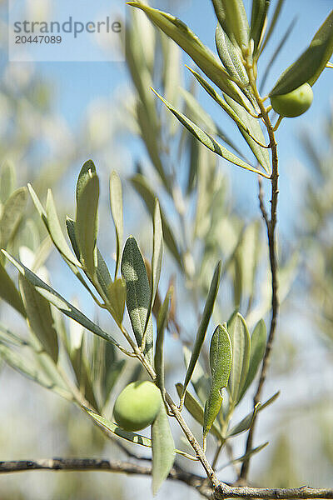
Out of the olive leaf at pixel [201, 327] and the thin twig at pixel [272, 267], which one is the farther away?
thin twig
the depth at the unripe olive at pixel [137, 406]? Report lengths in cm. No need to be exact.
24
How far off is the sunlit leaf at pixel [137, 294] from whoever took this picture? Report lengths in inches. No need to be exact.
11
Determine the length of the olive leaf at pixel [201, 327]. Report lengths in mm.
48
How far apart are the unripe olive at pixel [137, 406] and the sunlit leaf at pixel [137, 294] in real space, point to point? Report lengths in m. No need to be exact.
0.05
